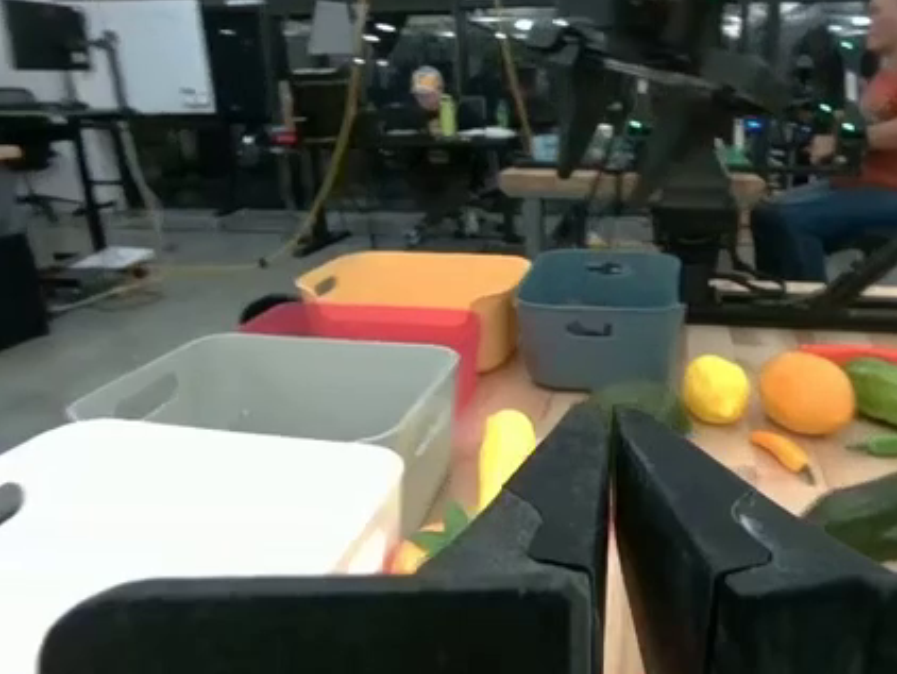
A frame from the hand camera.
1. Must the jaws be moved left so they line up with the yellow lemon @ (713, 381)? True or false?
false
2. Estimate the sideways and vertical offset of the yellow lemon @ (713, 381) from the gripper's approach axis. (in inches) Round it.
right by 5, down by 7
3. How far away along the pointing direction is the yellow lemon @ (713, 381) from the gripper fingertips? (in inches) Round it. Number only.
15
